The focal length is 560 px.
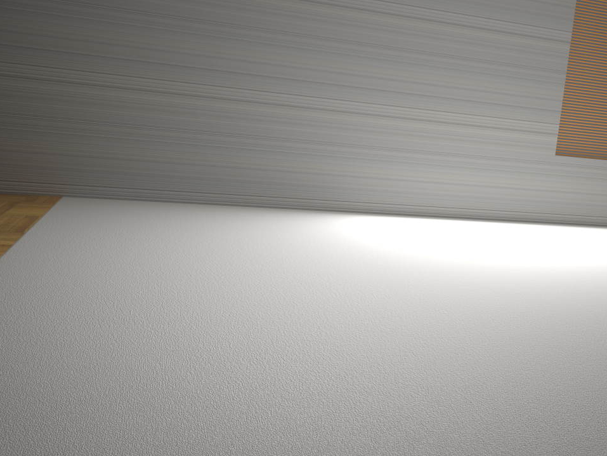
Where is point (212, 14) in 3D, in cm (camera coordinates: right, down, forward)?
(-72, -168, 429)

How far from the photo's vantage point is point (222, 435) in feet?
4.31

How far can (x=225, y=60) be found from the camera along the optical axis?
173 inches

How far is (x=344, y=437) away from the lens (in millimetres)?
1357

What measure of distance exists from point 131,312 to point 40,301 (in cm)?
33

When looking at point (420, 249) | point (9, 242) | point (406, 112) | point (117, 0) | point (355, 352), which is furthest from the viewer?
point (406, 112)

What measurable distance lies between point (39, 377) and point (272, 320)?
0.82 metres

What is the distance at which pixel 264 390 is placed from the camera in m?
1.55

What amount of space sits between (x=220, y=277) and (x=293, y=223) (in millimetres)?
1600

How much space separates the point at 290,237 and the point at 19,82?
2.34 m

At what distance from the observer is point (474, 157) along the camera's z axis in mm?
5143

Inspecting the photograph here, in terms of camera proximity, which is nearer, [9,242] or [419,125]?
[9,242]

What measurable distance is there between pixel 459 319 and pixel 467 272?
0.88m

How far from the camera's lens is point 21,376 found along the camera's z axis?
149cm

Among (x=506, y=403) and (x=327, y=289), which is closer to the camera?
(x=506, y=403)

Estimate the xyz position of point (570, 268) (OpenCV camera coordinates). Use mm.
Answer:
(1648, 246, 3501)

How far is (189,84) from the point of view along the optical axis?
4.36 m

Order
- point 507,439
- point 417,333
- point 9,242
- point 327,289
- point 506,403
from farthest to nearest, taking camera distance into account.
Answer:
point 9,242, point 327,289, point 417,333, point 506,403, point 507,439

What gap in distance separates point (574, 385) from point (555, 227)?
382 centimetres

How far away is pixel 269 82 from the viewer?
4517 millimetres

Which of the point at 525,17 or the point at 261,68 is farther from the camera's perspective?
the point at 525,17

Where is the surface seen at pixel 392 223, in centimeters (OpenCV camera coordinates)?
(73, -4, 458)

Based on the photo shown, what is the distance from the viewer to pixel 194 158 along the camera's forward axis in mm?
4485
